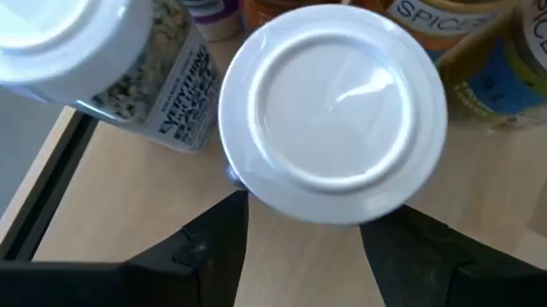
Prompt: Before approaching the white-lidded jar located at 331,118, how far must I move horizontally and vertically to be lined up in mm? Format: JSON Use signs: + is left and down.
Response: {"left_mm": -1, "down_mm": -41}

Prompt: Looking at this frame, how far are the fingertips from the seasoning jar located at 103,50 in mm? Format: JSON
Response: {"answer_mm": 75}

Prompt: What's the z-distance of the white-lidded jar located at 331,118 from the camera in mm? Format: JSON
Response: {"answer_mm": 58}

